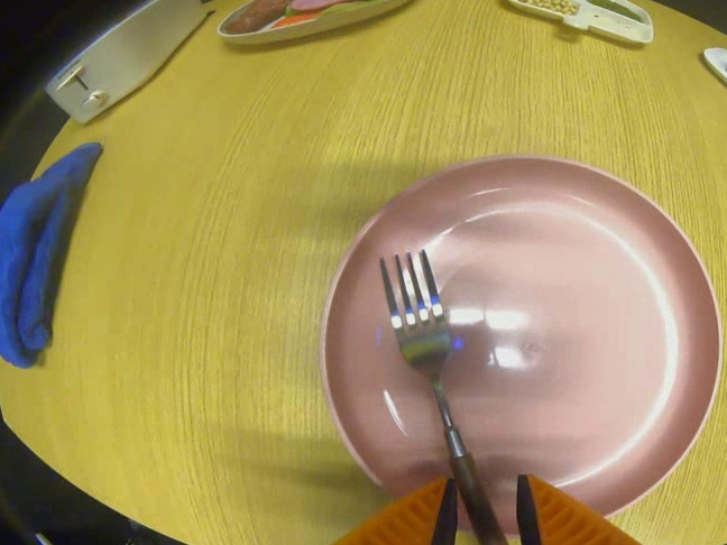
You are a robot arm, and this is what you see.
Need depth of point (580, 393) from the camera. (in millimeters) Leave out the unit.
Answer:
149
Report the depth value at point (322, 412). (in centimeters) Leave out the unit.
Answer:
18
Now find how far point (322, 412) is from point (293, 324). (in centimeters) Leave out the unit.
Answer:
5
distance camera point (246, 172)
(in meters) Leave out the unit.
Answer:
0.23
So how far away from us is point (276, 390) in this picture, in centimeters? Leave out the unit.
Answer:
19
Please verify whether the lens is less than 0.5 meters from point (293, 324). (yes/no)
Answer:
yes
